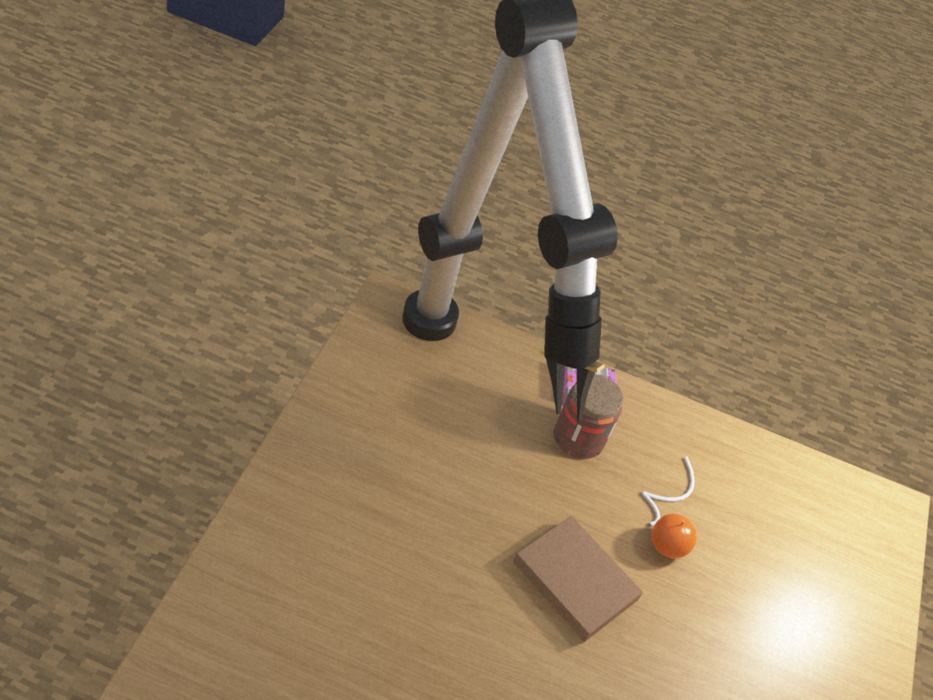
In the actual world, the jar located at (593, 421) is how far from the surface at (415, 294)?
A. 1.2 feet B. 2.3 feet C. 7.8 feet D. 4.2 feet
A. 1.2 feet
In three-dimensional space, how far apart are the surface at (497, 69) and the box located at (578, 578)?
A. 9.1 feet B. 2.2 feet C. 18.3 feet D. 4.5 feet
B. 2.2 feet
Work out how far the jar located at (593, 421) is from the camera's viewpoint.
A. 10.9 feet B. 2.5 feet C. 5.2 feet D. 1.2 feet
C. 5.2 feet
